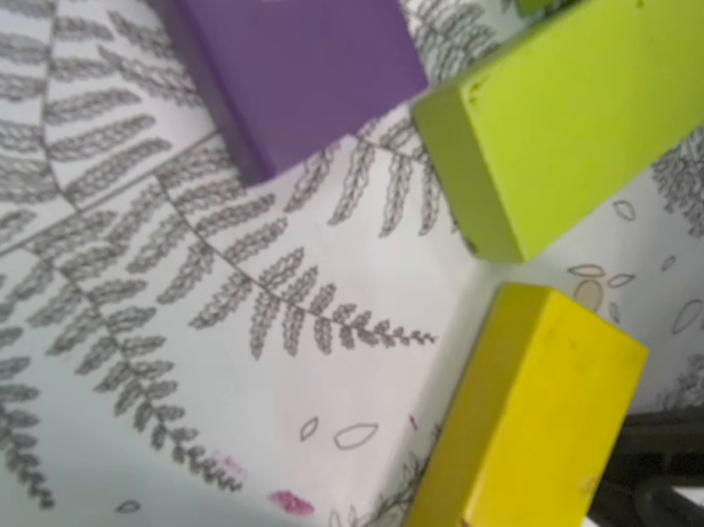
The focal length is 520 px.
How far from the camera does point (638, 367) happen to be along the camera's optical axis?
10.6cm

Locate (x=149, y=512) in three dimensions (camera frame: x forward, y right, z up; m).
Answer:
(0.079, -0.032, -0.037)

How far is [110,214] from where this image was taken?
7.6 cm

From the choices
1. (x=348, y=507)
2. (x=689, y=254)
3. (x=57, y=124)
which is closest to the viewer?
(x=57, y=124)

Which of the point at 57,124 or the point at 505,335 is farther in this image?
the point at 505,335

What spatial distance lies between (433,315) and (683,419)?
52 millimetres

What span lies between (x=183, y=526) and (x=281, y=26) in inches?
2.84

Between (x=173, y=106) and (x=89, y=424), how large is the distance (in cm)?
4.6

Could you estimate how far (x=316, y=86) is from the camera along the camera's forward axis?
0.07 m

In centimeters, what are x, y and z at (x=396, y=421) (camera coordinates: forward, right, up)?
(9.6, 0.8, -2.8)

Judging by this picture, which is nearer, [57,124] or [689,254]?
[57,124]

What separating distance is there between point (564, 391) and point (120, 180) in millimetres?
83

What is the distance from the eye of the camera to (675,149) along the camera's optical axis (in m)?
0.12

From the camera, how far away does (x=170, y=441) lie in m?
0.08

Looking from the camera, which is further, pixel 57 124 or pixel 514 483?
pixel 514 483

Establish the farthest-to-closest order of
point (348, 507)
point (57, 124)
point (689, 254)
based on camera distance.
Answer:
point (689, 254) > point (348, 507) > point (57, 124)

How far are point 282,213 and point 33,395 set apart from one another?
0.04m

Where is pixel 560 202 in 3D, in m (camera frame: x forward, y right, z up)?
(0.090, 0.035, 0.009)

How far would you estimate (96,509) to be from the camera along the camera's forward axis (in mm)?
76

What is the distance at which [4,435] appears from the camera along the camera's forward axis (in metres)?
0.07

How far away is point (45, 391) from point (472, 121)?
74mm

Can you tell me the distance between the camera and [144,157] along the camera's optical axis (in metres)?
0.08

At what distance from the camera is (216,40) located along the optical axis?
0.221ft
